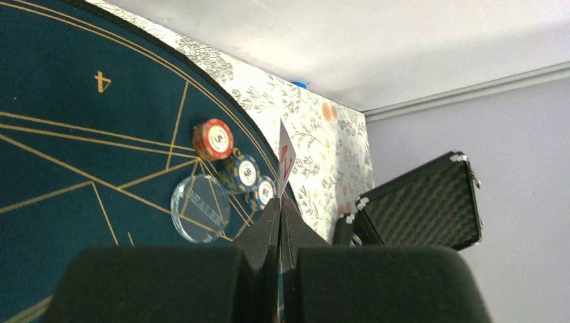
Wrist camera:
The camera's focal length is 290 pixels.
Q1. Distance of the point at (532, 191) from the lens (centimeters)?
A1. Approximately 64.2cm

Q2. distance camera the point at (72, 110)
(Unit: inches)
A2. Approximately 7.7in

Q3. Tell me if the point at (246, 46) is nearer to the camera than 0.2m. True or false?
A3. False

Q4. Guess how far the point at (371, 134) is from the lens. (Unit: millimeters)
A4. Approximately 825mm

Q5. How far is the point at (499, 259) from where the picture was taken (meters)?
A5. Approximately 0.678m

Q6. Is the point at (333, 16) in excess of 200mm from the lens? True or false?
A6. True

